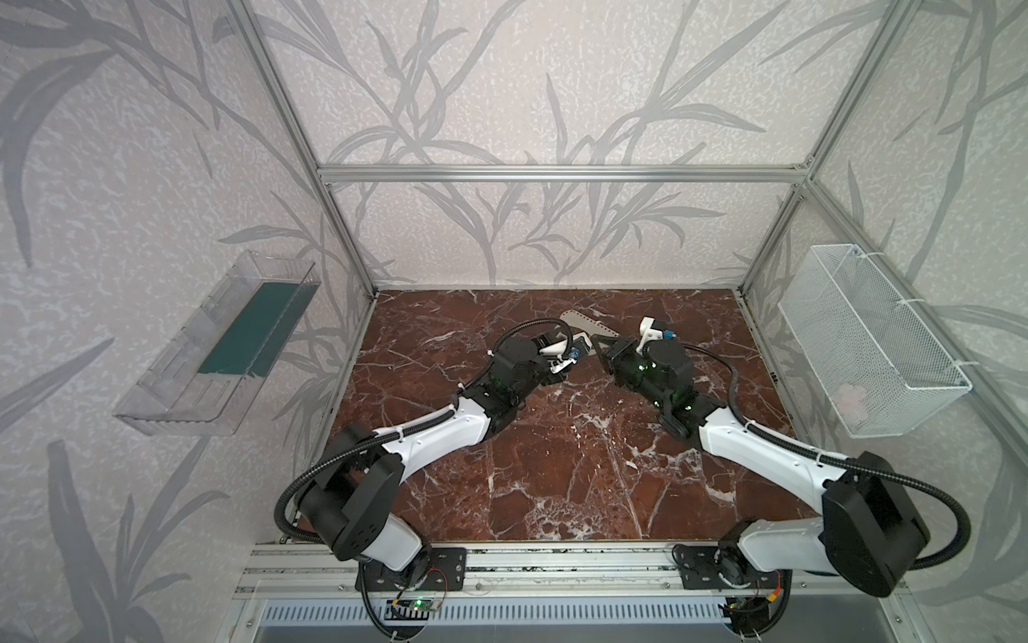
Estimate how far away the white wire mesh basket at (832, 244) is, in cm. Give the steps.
Opposite edges: (809, 245), (854, 244)
Real size ≈ 9.6 cm
Size in the image = √((854 - 809)² + (245 - 244)²) = 45 px
Focal length ≈ 390 px
Distance = focal length · real size / size in the image = 390 · 9.6 / 45 = 83.2 cm
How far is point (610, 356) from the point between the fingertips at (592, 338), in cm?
10.9
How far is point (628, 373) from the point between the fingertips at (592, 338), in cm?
12.6
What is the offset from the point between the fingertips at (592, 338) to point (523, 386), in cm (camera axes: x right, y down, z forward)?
-13.7, 8.0, -11.7
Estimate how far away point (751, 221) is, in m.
1.109
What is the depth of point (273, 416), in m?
0.845
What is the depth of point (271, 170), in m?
0.832
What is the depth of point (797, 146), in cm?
93.5
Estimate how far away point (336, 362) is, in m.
1.099
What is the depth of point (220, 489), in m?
0.705
